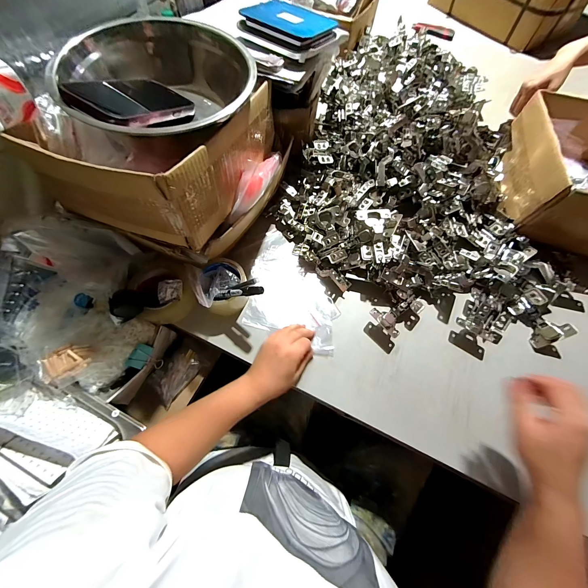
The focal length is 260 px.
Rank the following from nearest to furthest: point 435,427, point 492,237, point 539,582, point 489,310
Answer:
point 539,582 → point 435,427 → point 489,310 → point 492,237

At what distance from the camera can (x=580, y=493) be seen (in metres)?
0.271

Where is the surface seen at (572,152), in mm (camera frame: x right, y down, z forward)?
(693, -354, 650)

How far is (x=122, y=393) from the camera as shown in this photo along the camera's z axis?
1.460 feet

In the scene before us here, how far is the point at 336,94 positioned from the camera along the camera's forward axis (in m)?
0.651

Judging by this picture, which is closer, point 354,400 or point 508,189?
point 354,400

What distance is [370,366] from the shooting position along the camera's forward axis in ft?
1.482

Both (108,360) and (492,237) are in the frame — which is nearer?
(108,360)

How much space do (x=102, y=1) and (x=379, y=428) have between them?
2.556ft

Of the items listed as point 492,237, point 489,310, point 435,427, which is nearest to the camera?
point 435,427

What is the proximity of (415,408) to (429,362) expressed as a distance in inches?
3.29

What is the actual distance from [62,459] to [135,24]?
601mm

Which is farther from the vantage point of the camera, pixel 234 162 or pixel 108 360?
pixel 108 360

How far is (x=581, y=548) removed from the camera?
26.4cm

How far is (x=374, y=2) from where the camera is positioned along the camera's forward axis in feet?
2.744

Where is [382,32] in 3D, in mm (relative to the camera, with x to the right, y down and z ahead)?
(328, -965, 962)

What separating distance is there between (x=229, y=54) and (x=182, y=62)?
7.7 centimetres

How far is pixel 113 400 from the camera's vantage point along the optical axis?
1.429ft

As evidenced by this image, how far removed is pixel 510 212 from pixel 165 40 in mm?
680

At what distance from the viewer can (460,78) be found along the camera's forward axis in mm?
755

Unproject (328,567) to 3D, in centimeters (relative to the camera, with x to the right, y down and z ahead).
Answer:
(3.4, 26.9, 25.7)

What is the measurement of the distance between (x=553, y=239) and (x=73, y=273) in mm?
946

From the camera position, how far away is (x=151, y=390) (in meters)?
0.493
